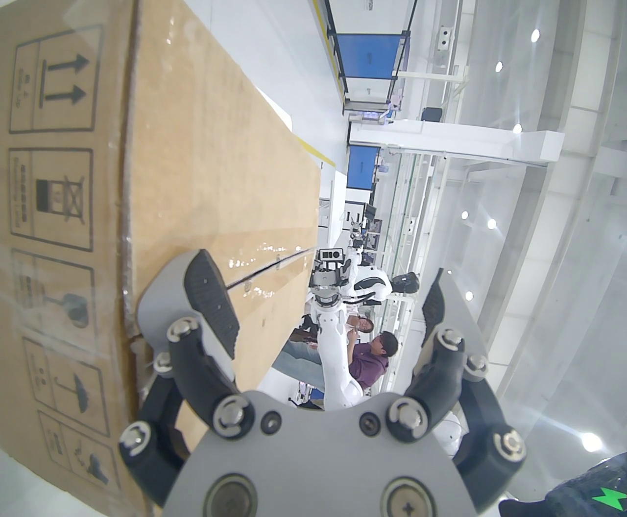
Q: What's the camera depth reading for the spot at <508, 400>? Report lengths in feet. Roughly is fine. Return JSON.
A: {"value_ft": 14}
Q: What's the range from the camera to the spot at <537, 263>? Report lengths in feet. Roughly is fine. Return JSON.
A: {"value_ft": 13}
Q: Looking at this photo, what's the depth of the spot at <505, 213>? Report lengths in feet. Roughly is fine. Return JSON.
A: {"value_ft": 15}
Q: Along the viewing direction, how far away is the spot at <555, 176>? Report lengths in feet. Roughly is fine. Return JSON.
A: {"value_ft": 12}
